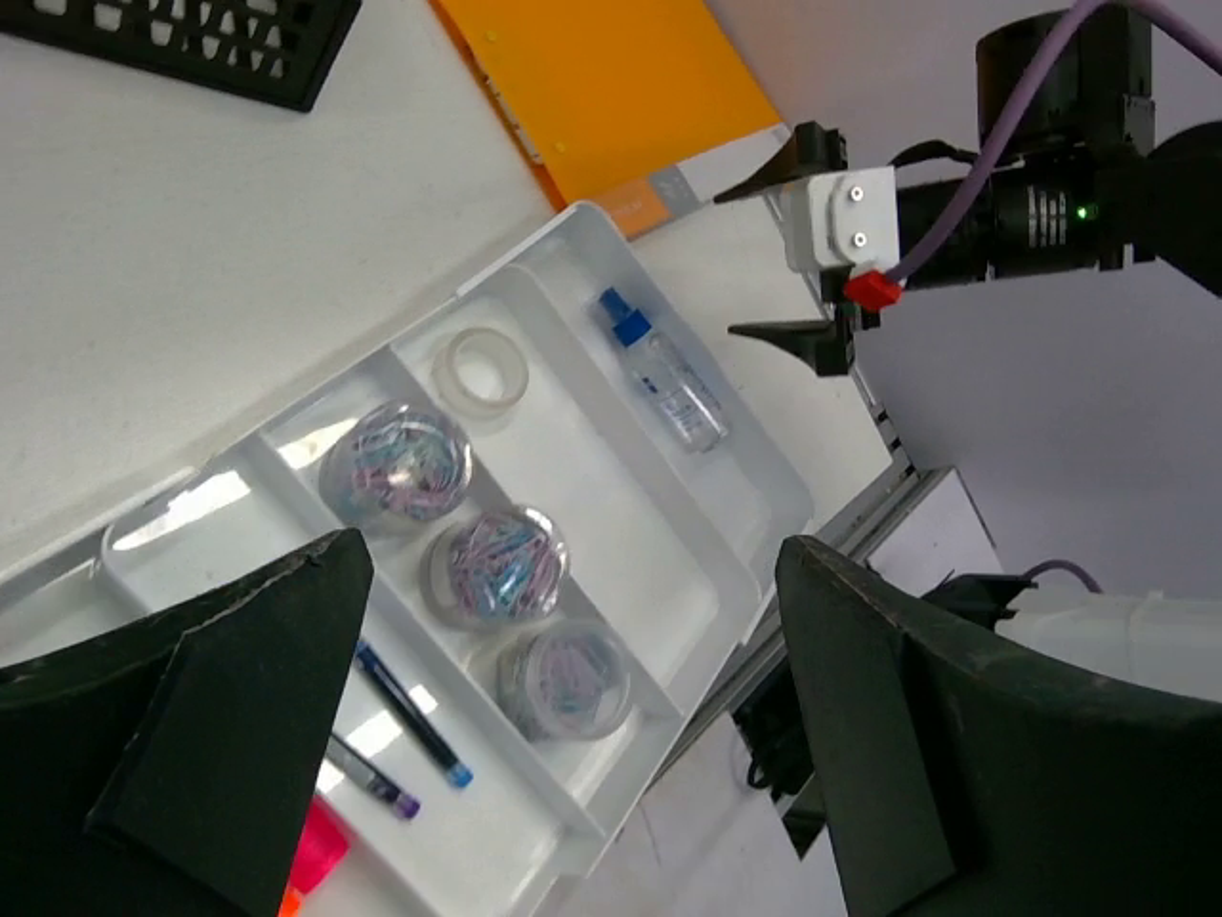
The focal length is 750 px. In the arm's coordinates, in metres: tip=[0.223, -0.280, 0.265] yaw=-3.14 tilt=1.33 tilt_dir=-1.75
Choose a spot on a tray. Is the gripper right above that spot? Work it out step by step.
Tray: at (673, 533)
Going straight down, the gripper lands at: (253, 666)
Error right in the picture ≈ 0.245 m
Error up in the picture ≈ 0.106 m
Picture right, in the arm's axes = (cos(yaw), sin(yaw)) = (cos(-3.14), sin(-3.14)) = (-1.000, -0.002)
Picture up, in the arm's axes = (-sin(yaw), cos(yaw)) = (0.002, -1.000)
Move = error right * picture right + error up * picture up = 0.245 * (-1.000, -0.002) + 0.106 * (0.002, -1.000) = (-0.245, -0.106) m
Goal = tip + move = (0.223, -0.280) + (-0.245, -0.106) = (-0.022, -0.386) m
Distance to move = sqrt((-0.245)^2 + (-0.106)^2) = 0.267 m
Lined up (within 0.02 m)? 0.267 >= 0.02, so no
